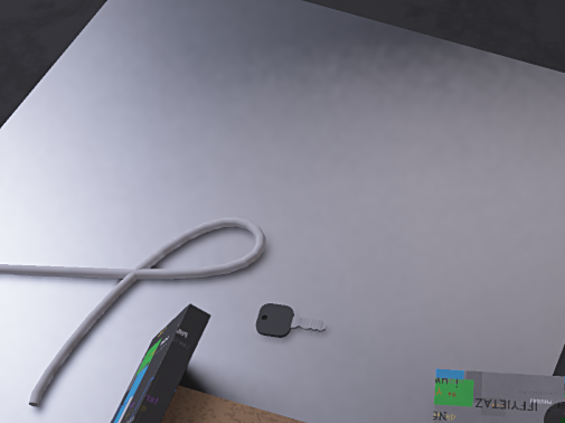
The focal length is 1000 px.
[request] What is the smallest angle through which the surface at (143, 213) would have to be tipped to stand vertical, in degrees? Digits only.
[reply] 90
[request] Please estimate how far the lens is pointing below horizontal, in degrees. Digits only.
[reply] 53
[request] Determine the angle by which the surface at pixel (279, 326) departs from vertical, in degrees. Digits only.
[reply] 90
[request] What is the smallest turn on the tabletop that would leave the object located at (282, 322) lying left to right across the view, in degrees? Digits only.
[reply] 14
